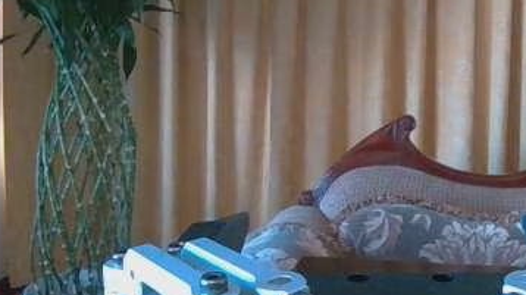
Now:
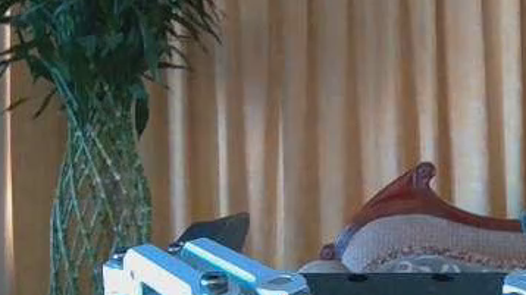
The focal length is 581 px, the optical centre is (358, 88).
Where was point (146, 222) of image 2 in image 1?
[130, 161]
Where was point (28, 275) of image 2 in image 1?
[19, 209]
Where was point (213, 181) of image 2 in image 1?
[201, 126]
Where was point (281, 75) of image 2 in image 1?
[271, 25]
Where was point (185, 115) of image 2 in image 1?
[176, 60]
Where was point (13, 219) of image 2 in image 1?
[6, 155]
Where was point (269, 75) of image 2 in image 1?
[260, 24]
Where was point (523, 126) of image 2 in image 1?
[509, 86]
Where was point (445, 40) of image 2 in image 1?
out of view
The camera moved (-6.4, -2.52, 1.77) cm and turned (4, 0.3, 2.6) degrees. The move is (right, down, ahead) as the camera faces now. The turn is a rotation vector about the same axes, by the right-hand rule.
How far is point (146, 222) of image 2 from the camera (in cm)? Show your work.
Match in image 1: (130, 161)
Lens distortion: small
Corrected for the turn = (130, 161) rotated by (-4, -0.3, -2.6) degrees = (128, 213)
Shift in x = 128 - 146 = -18 px
Pixels from centre = 128 - 358 = -230 px
Depth = (focal length * move right - pixels from centre * move ahead) / shift = (581 * (-6.4) - (-230) * 1.77) / (-18) = (-3718.4 - (-407.1)) / (-18) = -3311.3 / (-18) = 184.0 cm
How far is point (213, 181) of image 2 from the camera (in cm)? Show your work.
Match in image 1: (201, 126)
Lens distortion: small
Corrected for the turn = (201, 126) rotated by (-4, -0.3, -2.6) degrees = (199, 174)
Shift in x = 199 - 213 = -14 px
Pixels from centre = 199 - 358 = -159 px
Depth = (focal length * move right - pixels from centre * move ahead) / shift = (581 * (-6.4) - (-159) * 1.77) / (-14) = (-3718.4 - (-281.43)) / (-14) = -3436.97 / (-14) = 245.5 cm
